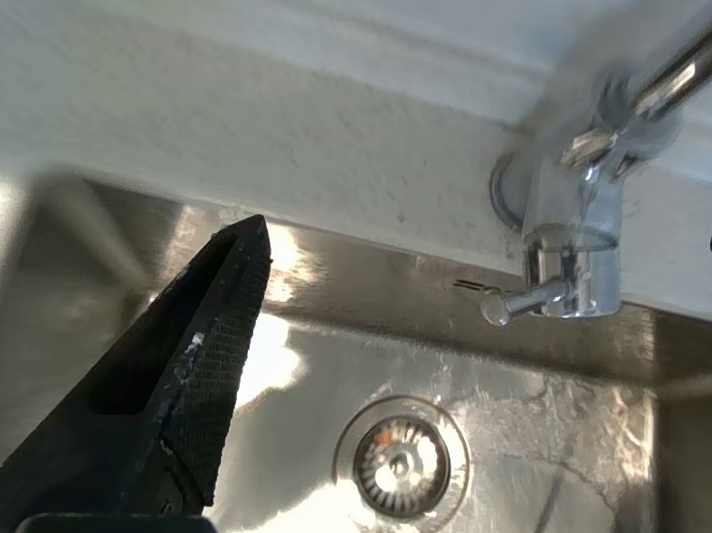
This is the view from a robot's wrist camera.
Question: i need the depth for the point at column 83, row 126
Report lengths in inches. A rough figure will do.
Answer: roughly 14 in

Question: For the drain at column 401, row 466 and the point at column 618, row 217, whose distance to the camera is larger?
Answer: the drain at column 401, row 466

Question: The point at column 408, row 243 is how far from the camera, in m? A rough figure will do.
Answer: roughly 0.36 m

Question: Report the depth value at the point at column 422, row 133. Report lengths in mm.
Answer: roughly 375 mm

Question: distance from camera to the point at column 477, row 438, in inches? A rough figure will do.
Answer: roughly 22 in

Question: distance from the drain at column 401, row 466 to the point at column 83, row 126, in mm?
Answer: roughly 379 mm

